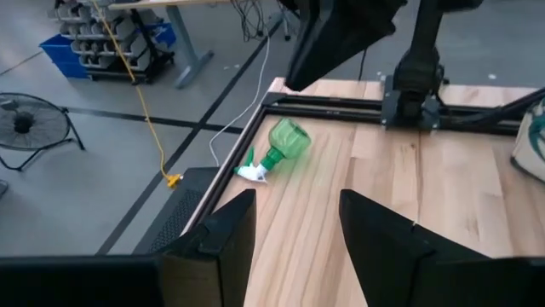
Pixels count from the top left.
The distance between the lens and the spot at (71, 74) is 318cm.
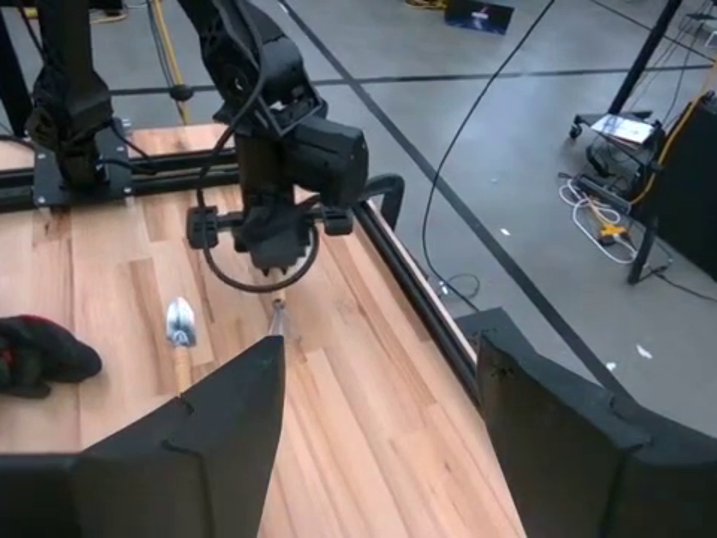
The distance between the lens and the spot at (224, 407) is 7cm.
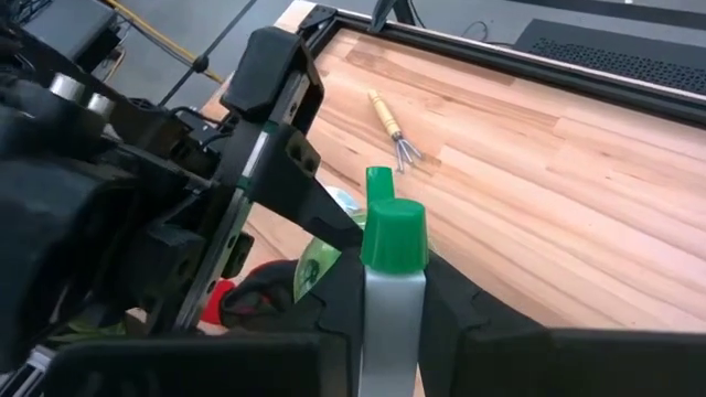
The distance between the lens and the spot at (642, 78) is 58cm.
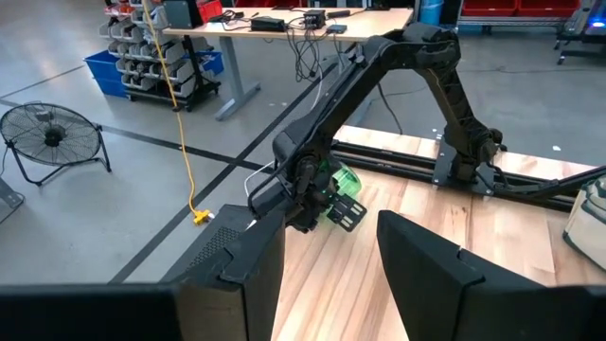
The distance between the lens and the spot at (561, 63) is 320cm.
